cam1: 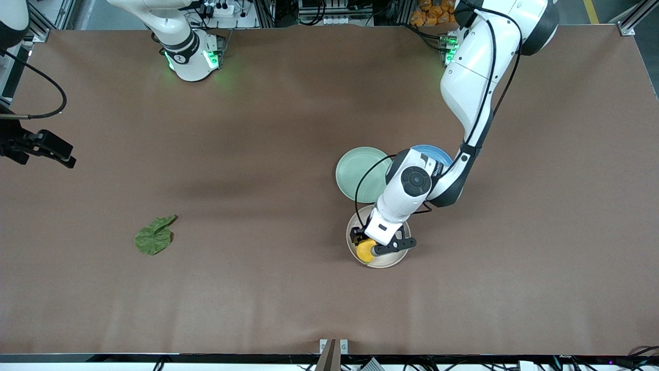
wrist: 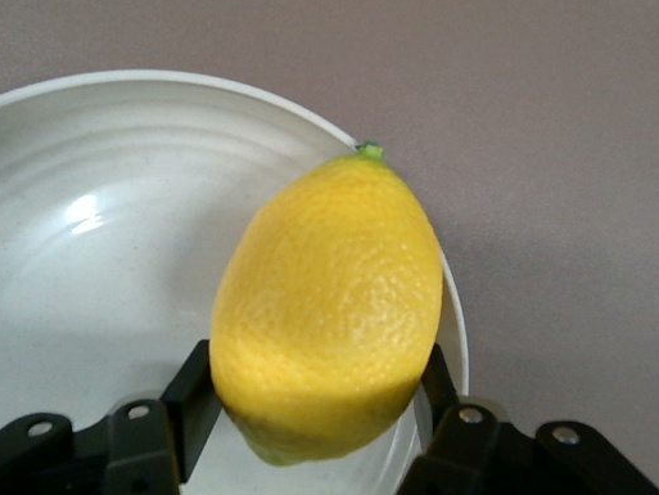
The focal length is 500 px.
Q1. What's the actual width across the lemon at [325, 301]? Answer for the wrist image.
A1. 6.9cm

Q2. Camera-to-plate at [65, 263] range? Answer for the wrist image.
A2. 14.8cm

